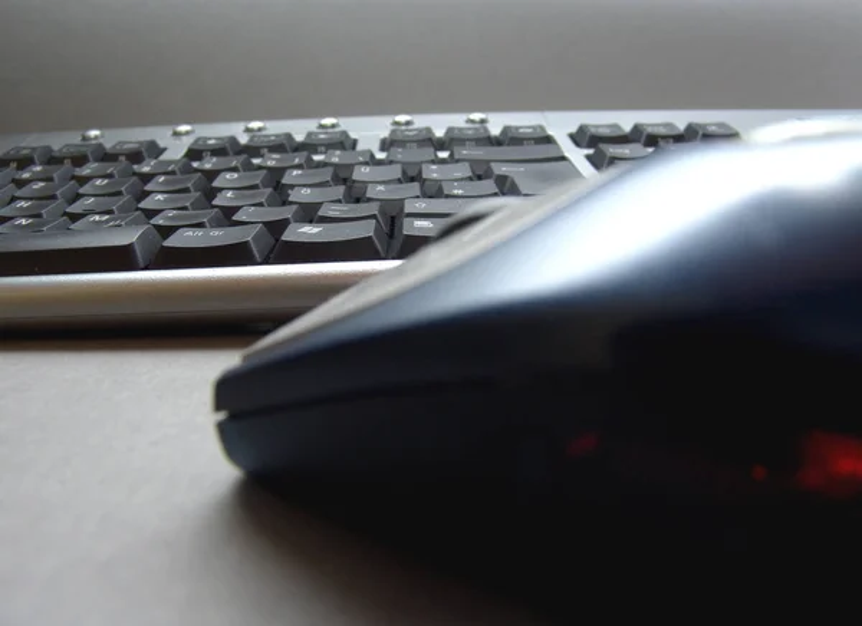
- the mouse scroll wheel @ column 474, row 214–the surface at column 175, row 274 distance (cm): 7.2
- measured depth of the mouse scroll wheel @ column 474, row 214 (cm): 18.3
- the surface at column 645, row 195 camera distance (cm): 15.6
